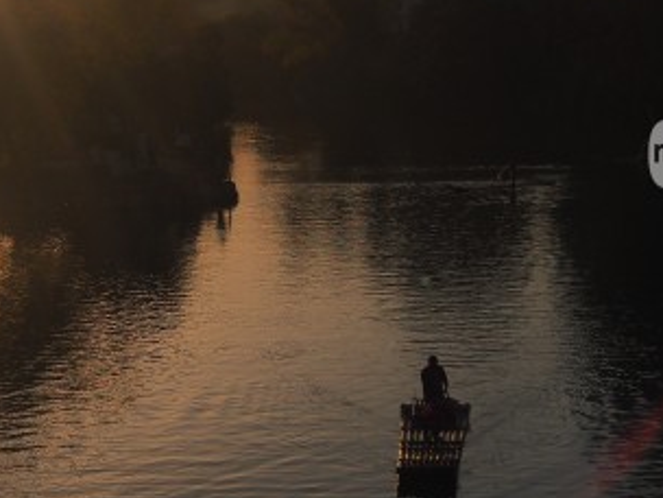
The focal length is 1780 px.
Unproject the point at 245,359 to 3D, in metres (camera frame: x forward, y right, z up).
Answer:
(53.94, -2.61, -3.32)

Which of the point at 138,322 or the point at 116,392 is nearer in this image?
the point at 116,392

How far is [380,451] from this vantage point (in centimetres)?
4261

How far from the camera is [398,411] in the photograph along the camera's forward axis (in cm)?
4690

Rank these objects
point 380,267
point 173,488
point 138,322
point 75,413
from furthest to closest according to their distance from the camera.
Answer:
point 380,267 > point 138,322 > point 75,413 > point 173,488

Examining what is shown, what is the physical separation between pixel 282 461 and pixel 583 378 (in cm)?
1279

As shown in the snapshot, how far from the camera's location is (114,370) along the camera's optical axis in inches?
2060

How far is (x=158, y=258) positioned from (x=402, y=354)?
2527 centimetres

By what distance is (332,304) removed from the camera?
6419cm

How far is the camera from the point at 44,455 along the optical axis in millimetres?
42079

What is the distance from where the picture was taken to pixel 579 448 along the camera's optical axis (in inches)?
1698

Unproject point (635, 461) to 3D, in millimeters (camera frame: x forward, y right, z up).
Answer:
(41763, 7015, -4898)

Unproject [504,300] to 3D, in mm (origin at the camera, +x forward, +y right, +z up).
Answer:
(64997, 6270, -1846)

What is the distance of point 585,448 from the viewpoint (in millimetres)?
43157

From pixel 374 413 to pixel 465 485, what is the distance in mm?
7371

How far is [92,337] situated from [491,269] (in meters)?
20.6

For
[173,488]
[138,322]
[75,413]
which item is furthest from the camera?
[138,322]

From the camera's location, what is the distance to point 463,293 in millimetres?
66560

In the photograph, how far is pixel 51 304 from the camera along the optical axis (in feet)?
212

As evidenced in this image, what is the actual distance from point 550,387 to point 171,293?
2131 cm

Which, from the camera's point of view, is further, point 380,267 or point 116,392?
point 380,267

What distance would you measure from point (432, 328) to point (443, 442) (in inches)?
718

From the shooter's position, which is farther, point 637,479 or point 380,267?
point 380,267
